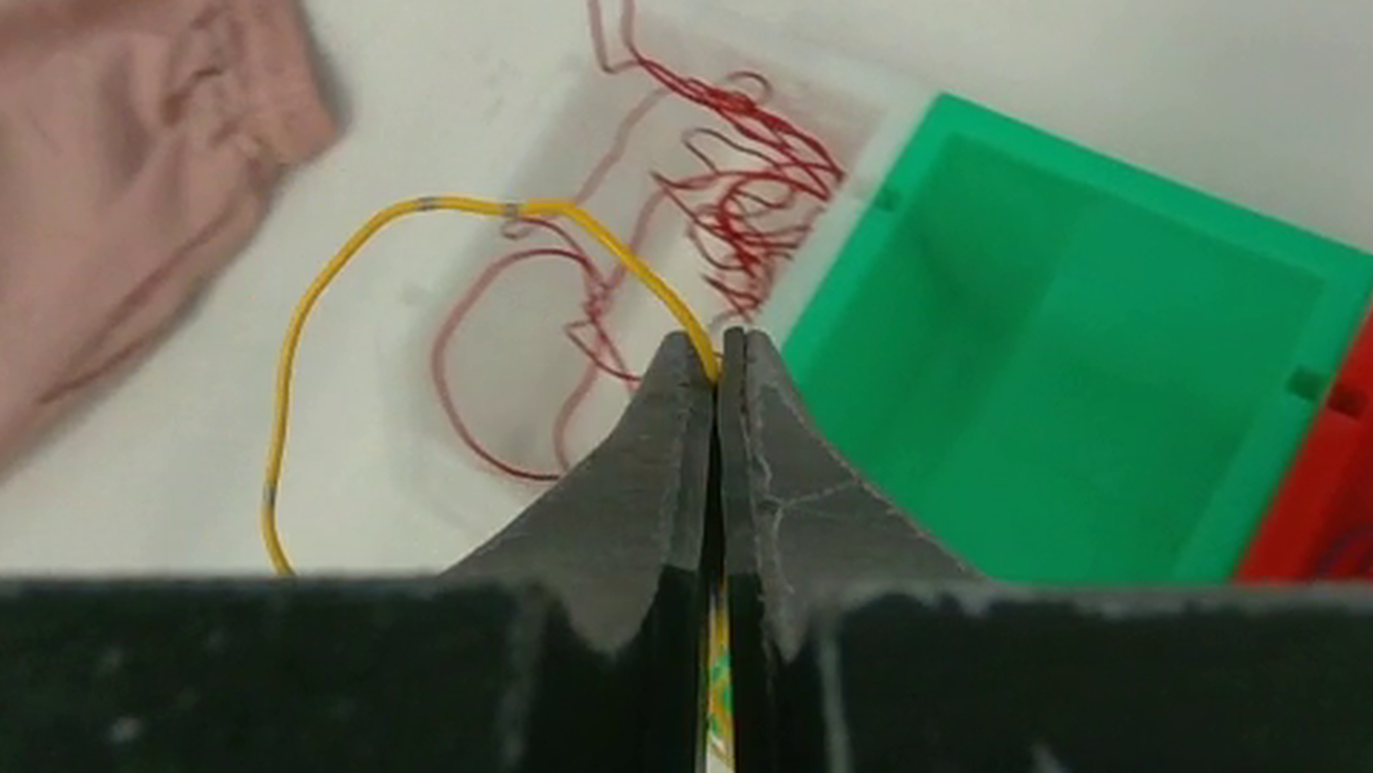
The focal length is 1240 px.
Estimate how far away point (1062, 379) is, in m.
0.371
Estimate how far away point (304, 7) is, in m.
0.579
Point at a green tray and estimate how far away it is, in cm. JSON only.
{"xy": [1076, 330], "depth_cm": 37.5}
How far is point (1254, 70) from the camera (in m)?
0.394
